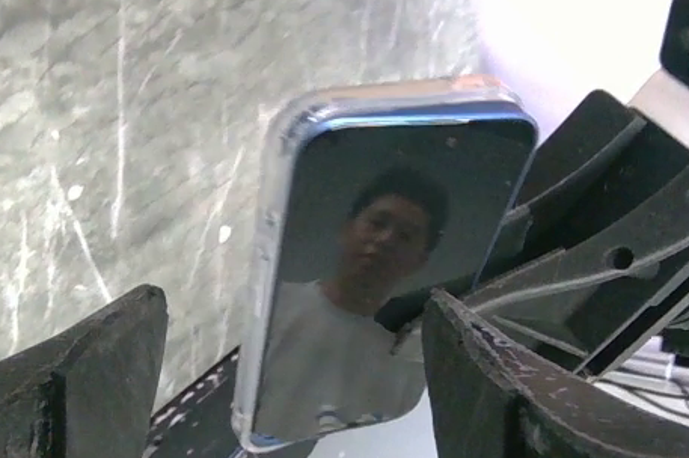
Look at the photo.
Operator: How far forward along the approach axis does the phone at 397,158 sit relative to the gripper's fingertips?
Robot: Roughly 3.1 centimeters ahead of the tips.
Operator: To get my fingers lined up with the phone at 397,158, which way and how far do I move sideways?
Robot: It's 2.5 centimeters to the right.
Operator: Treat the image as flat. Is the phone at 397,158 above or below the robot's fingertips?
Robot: The phone at 397,158 appears above the robot's fingertips in the image.
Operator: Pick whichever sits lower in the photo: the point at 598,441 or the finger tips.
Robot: In the photo, the point at 598,441 appears lower than the finger tips.
